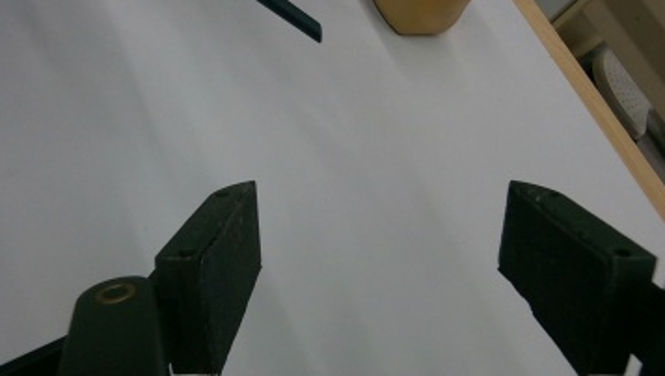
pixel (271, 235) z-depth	193 mm.
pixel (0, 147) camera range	162 mm.
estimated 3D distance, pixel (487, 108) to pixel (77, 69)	266 mm.
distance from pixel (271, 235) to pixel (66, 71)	119 mm.
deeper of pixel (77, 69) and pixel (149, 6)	Pixel (149, 6).
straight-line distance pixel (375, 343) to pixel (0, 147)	178 mm.
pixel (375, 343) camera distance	191 mm.
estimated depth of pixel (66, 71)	186 mm.
